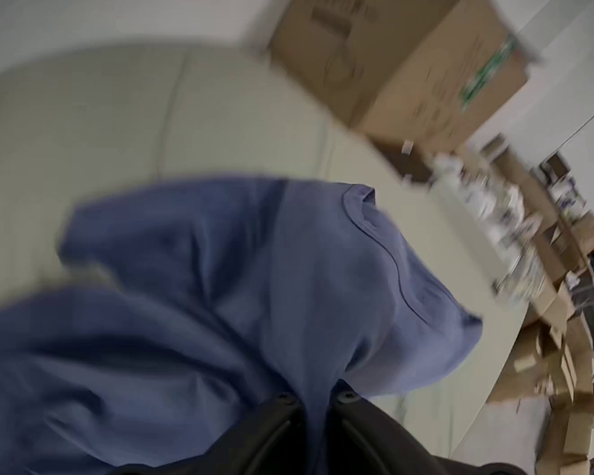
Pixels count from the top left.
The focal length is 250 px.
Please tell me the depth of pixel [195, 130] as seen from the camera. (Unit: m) roughly 0.354 metres
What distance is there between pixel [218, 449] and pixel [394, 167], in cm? roughly 60.3 centimetres
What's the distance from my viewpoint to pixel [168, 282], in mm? roughly 187 millimetres
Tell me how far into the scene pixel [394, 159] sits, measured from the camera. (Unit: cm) roughly 58.7 centimetres
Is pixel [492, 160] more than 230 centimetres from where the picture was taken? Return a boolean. false
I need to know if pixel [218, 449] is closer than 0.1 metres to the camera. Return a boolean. true
